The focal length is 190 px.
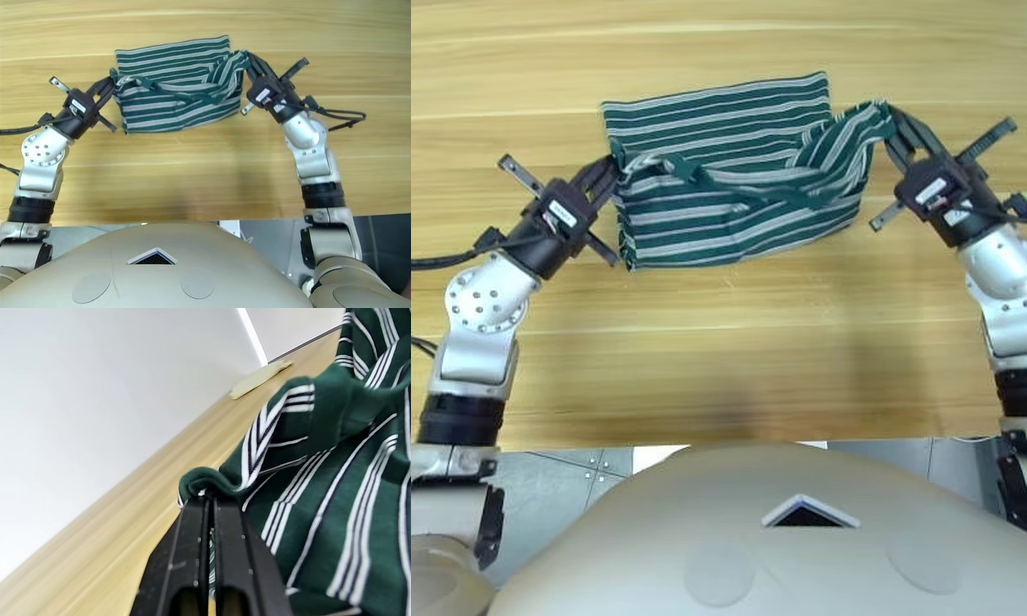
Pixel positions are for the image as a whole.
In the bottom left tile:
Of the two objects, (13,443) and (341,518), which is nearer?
(341,518)

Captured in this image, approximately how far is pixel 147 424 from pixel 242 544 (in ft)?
2.069

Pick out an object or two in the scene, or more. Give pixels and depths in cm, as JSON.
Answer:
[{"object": "plain white wall", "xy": [97, 385], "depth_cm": 54.1}]

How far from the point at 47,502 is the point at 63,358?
0.376 metres

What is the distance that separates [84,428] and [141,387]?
0.205m

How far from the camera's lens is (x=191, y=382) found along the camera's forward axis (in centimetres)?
69.6

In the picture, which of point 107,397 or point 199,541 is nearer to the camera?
point 199,541

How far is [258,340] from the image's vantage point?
877 millimetres

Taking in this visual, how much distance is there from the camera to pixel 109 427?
1.865 feet

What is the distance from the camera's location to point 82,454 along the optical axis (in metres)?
0.539

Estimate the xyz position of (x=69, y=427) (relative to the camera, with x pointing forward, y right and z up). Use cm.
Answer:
(51.7, -36.9, 12.1)

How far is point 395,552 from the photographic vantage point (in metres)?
0.109

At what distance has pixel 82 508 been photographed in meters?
0.555

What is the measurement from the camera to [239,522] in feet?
0.229

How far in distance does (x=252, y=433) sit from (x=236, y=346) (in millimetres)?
864

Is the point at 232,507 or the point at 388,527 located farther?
the point at 388,527

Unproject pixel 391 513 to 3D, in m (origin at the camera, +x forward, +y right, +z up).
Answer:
(0.117, 0.111, -0.025)

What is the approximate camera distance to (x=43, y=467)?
49.7cm
